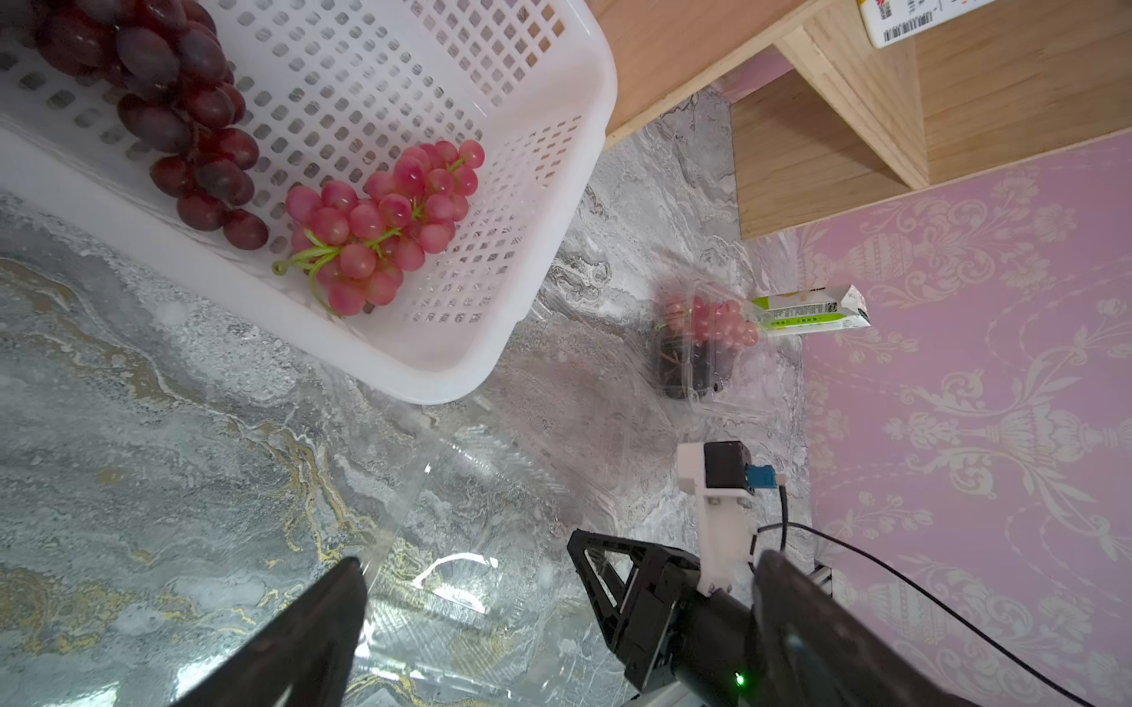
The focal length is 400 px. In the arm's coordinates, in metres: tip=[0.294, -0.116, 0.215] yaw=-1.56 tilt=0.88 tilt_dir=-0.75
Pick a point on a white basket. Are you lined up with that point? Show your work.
White basket: at (359, 77)
Spot straight below the gripper: (354, 465)
Offset right in the picture ≈ -0.012 m
Offset up in the picture ≈ 0.237 m
Picture right, in the arm's axes = (cos(yaw), sin(yaw)) = (cos(-1.56), sin(-1.56)) = (0.011, -1.000)
Picture up, in the arm's axes = (-sin(yaw), cos(yaw)) = (1.000, 0.011)
Move = offset right · picture right + offset up · picture up = -0.012 · (0.011, -1.000) + 0.237 · (1.000, 0.011) = (0.237, 0.015) m
Goal = tip + move = (0.294, -0.116) + (0.237, 0.015) = (0.531, -0.101) m
Length of the move = √(0.237² + 0.015²) = 0.237 m
Lined up (within 0.02 m)? 0.237 ≥ 0.02, so no
